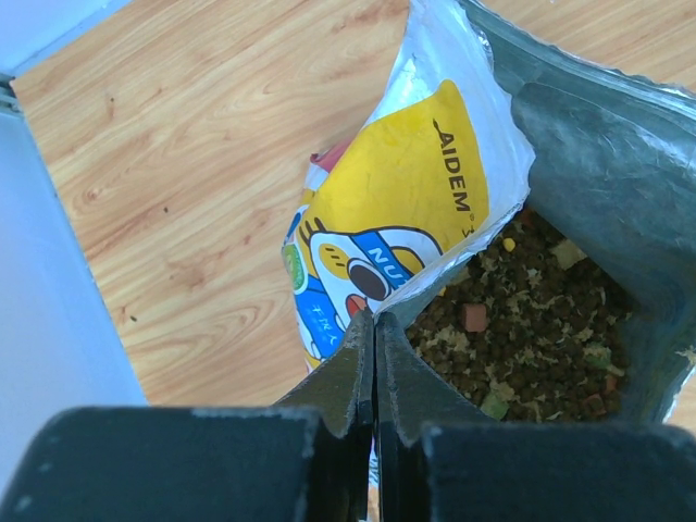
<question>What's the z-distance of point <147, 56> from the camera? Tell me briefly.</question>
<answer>That's 48.1cm.</answer>
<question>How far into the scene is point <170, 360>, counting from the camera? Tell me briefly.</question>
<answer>Depth: 49.1cm.</answer>
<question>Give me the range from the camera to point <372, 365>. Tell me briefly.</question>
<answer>Roughly 10.1cm from the viewpoint.</answer>
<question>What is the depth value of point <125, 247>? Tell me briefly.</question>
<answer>Roughly 49.9cm.</answer>
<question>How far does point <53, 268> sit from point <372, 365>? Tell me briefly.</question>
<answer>Roughly 52.3cm in a straight line.</answer>
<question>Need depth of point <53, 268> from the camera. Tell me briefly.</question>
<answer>51.7cm.</answer>
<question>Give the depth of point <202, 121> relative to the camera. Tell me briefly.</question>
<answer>That's 46.8cm.</answer>
